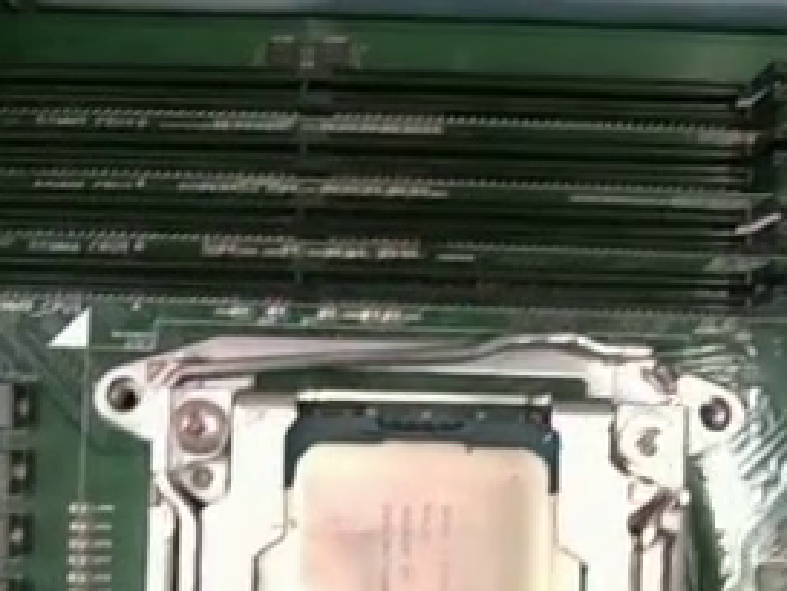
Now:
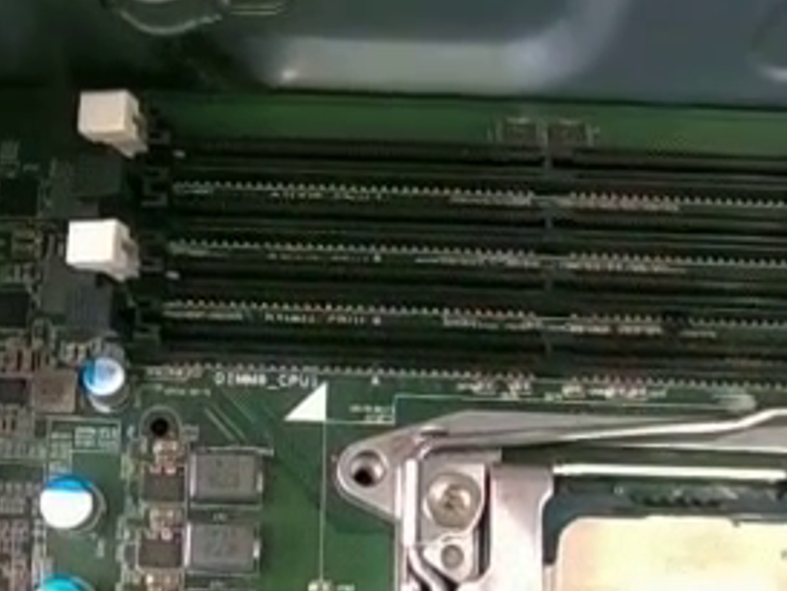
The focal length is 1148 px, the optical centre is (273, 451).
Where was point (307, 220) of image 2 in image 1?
[68, 146]
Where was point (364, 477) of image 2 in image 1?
[123, 401]
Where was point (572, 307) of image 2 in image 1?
[330, 231]
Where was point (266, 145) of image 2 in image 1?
[28, 69]
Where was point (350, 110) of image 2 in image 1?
[115, 30]
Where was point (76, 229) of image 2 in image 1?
out of view
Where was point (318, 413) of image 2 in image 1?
[81, 339]
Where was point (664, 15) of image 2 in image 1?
out of view
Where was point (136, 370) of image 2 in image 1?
out of view
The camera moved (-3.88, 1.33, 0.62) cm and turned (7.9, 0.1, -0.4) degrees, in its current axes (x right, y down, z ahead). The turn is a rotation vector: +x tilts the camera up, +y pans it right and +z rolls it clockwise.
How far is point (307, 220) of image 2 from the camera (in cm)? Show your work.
In image 1: (68, 146)
Lens distortion: small
Without the rotation = (68, 146) rotated by (-7.9, -0.1, 0.4) degrees = (73, 309)
Disparity in x = 73 - 307 = -234 px
Pixels from centre = 73 - 273 = -200 px
Depth = (focal length × move right - pixels from centre × move ahead) / disparity = (1148 × (-3.88) - (-200) × 0.62) / (-234) = (-4454.24 - (-124)) / (-234) = -4330.24 / (-234) = 18.5 cm
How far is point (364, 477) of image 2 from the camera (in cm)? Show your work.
In image 1: (123, 401)
Lens distortion: small
Without the rotation = (123, 401) rotated by (-7.9, -0.1, 0.4) degrees = (120, 559)
Disparity in x = 120 - 364 = -244 px
Pixels from centre = 120 - 273 = -153 px
Depth = (focal length × move right - pixels from centre × move ahead) / disparity = (1148 × (-3.88) - (-153) × 0.62) / (-244) = (-4454.24 - (-94.86)) / (-244) = -4359.38 / (-244) = 17.9 cm
